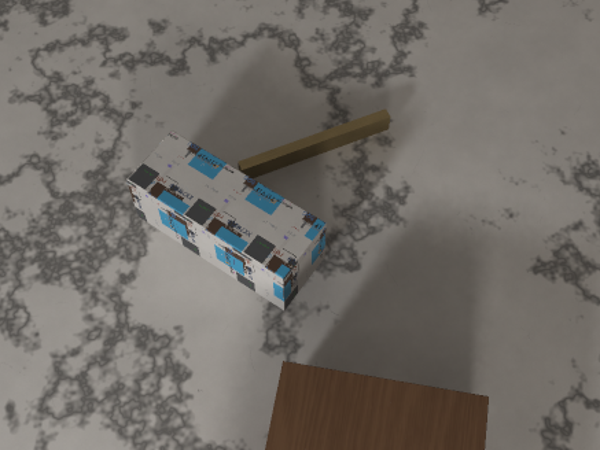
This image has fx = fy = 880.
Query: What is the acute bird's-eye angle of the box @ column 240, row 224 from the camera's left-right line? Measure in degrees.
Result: 35
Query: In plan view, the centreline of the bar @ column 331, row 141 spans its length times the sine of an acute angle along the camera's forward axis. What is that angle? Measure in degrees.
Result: 23
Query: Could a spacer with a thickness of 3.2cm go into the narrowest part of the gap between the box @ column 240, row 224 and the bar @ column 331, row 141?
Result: No.
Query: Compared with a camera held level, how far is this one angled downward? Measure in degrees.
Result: 62
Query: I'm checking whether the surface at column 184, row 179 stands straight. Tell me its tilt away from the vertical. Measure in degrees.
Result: 90
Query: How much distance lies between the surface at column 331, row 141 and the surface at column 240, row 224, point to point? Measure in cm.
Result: 13.3
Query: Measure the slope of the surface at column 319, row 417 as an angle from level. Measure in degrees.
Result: 0
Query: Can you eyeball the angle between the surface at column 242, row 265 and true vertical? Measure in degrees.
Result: 0
